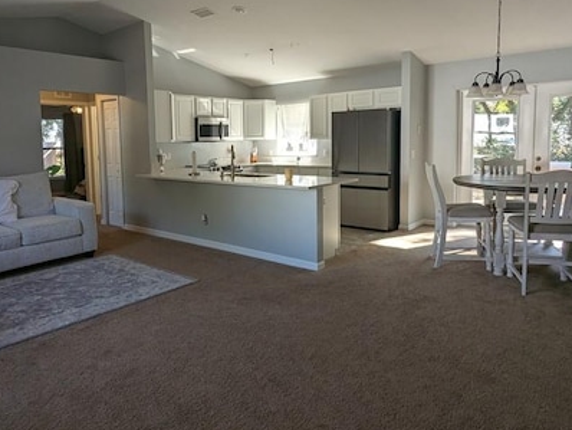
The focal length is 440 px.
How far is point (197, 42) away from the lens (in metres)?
6.20

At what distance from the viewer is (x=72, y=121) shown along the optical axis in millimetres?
8752

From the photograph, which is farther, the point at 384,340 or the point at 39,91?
the point at 39,91

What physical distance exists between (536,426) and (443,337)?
908 mm

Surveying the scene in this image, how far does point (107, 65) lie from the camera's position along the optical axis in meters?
5.74

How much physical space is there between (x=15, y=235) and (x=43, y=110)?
5349mm

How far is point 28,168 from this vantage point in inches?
204

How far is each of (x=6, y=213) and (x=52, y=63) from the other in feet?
6.91

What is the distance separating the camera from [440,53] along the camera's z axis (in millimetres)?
6061

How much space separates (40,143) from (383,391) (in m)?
4.95

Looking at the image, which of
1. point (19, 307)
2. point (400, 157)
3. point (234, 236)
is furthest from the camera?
point (400, 157)

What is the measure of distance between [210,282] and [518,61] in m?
5.00

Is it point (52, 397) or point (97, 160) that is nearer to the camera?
point (52, 397)

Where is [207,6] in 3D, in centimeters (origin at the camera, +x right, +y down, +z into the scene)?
(-92, -245, 484)

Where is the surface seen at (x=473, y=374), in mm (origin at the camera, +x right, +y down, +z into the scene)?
(1030, 875, 2647)

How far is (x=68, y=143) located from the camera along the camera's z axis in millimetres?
8809

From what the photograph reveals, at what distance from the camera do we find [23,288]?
382 cm

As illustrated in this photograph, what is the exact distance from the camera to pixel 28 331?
9.79ft

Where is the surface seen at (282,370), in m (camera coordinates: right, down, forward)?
(-0.03, 0.89, 2.63)

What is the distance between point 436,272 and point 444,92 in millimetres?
3203

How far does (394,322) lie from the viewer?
10.9ft

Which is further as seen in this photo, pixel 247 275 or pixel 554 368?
pixel 247 275

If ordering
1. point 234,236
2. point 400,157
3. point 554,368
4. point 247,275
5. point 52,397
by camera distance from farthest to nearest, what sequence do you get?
point 400,157 > point 234,236 > point 247,275 > point 554,368 > point 52,397
